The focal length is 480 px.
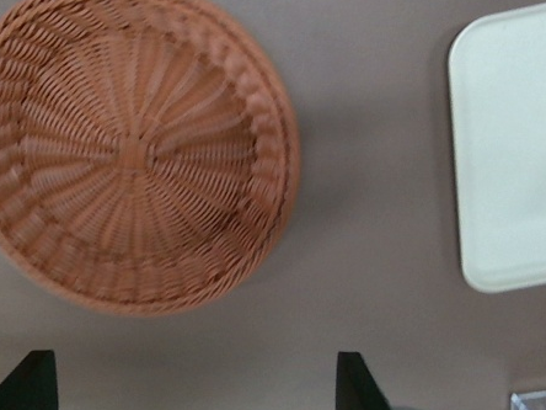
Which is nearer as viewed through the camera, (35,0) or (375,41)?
(35,0)

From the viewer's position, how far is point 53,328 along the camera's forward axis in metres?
0.506

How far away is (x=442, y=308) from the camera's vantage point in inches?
20.41

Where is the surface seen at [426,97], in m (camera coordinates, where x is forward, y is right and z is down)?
(0.443, 0.138, -0.097)

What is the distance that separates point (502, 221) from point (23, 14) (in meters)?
0.466

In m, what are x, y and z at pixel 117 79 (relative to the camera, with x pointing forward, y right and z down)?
(0.409, -0.137, -0.110)

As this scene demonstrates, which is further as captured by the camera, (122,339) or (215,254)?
(122,339)

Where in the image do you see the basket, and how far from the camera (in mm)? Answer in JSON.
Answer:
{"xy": [126, 143], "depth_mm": 426}

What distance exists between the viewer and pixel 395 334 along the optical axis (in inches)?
20.74

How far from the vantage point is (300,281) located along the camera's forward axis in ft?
1.638

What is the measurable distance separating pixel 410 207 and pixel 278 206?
0.145 metres

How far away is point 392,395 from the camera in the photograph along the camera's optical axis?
1.818 ft

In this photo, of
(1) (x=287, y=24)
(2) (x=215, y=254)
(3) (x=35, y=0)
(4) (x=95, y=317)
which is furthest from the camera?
(4) (x=95, y=317)

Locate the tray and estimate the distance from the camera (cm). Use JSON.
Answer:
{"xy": [534, 163], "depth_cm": 46.7}

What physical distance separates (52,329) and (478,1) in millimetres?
527

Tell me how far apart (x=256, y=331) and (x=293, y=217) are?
13.8 cm

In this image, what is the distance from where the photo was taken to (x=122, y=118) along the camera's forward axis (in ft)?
1.371

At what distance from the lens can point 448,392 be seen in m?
0.556

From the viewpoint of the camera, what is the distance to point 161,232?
1.507ft
